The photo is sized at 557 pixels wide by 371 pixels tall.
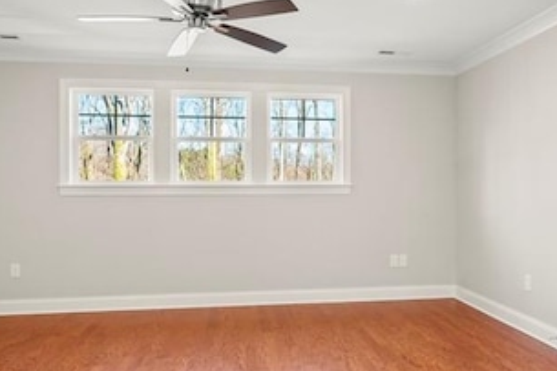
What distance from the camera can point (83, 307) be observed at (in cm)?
504

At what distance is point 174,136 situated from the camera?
5.25 m

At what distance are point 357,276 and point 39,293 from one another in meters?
3.29

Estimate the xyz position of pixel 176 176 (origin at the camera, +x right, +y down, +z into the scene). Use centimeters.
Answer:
(-106, -8, 526)

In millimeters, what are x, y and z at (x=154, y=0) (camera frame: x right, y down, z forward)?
(-867, -1307, 3588)

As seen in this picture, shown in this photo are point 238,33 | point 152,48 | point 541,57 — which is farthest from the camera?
point 152,48

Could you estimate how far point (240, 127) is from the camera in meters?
5.38

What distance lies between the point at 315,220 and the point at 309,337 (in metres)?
1.57

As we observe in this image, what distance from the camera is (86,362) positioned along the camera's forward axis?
11.6 feet

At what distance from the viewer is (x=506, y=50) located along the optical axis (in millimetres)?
4394

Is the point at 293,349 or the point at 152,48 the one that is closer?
the point at 293,349

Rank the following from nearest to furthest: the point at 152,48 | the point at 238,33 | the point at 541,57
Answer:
1. the point at 238,33
2. the point at 541,57
3. the point at 152,48

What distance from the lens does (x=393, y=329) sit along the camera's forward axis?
13.7 ft

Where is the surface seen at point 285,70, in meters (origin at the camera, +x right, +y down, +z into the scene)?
(0.11, -1.24, 5.34)

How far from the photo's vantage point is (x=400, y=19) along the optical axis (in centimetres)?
395

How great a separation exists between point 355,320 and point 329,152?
6.32ft

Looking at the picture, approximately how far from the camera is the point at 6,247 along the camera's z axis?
5.02 m

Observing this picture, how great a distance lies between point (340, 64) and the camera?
17.4 feet

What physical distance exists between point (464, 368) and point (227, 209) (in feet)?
9.51

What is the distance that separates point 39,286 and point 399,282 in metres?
3.78

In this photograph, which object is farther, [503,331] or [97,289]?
[97,289]

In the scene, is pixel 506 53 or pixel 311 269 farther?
pixel 311 269

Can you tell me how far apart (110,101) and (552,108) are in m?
4.26
